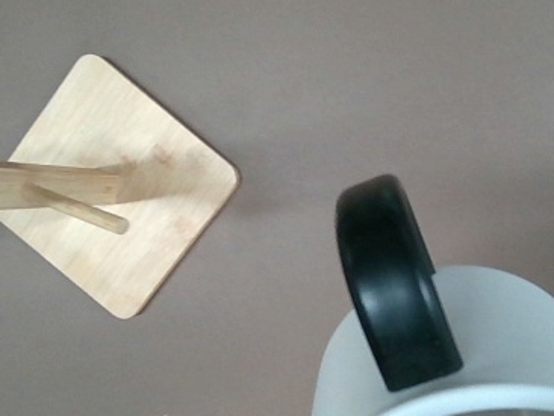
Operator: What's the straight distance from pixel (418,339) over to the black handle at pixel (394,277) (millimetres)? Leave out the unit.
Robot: 13
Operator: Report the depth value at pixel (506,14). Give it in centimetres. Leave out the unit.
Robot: 44.8
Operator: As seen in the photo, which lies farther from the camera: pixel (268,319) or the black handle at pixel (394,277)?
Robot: pixel (268,319)
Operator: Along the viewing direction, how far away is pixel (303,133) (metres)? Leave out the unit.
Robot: 0.479
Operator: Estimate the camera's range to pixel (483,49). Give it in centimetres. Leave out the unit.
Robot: 45.2
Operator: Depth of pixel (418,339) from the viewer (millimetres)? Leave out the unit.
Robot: 110
